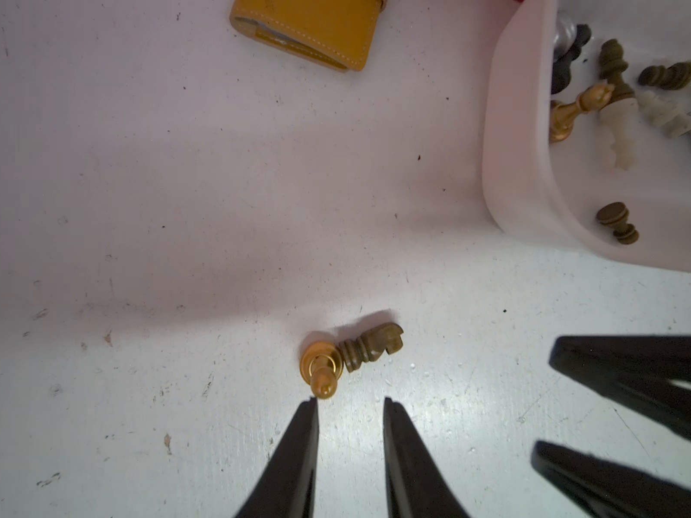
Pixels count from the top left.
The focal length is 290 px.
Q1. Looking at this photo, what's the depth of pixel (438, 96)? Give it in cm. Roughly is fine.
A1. I'd estimate 19cm.

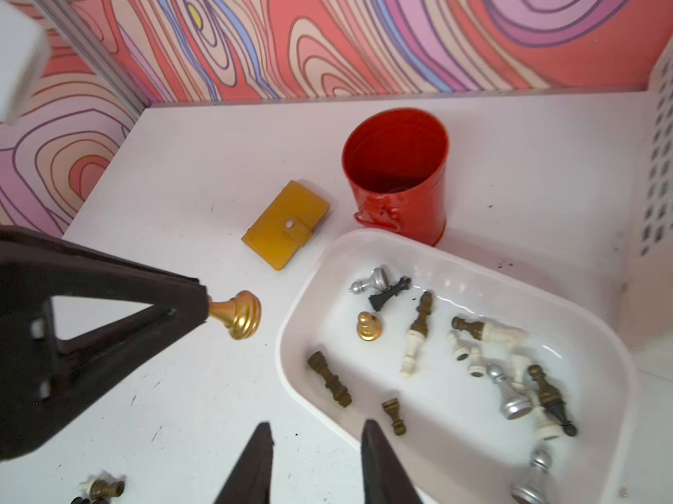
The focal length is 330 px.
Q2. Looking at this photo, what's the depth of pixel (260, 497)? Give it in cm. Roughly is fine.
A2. I'd estimate 7cm.

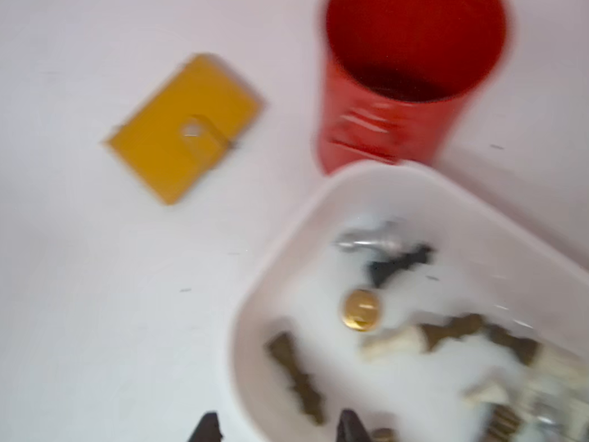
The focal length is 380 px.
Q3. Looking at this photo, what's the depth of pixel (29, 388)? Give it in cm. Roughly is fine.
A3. I'd estimate 26cm.

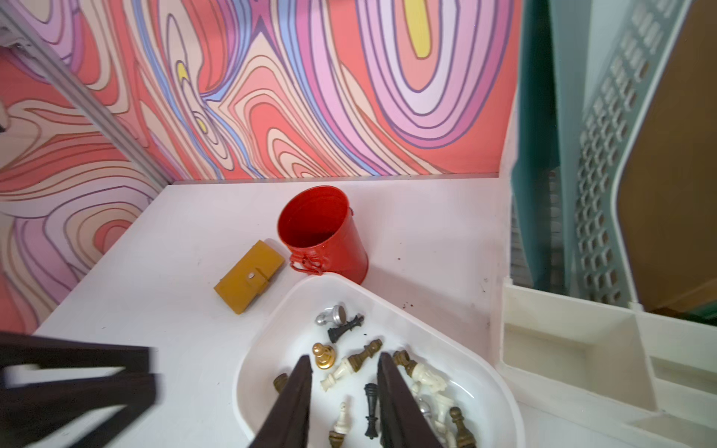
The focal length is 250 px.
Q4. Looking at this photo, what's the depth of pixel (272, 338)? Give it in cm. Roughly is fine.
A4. I'd estimate 30cm.

